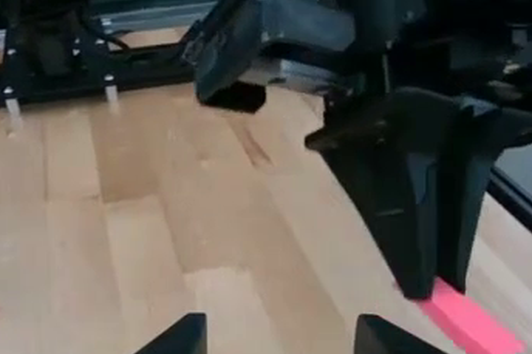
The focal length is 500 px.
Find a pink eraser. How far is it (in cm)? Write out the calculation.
Location: (487, 342)
Edges: (455, 343), (483, 310)
Apparent size = sqrt((483 - 455)**2 + (343 - 310)**2) = 43 px
Physical size ~ 1.7 cm
Distance = focal length * physical size / apparent size = 500 * 1.7 / 43 = 19.8 cm
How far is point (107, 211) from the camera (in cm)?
42.4
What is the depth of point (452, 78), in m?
0.193
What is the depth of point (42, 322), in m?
0.338
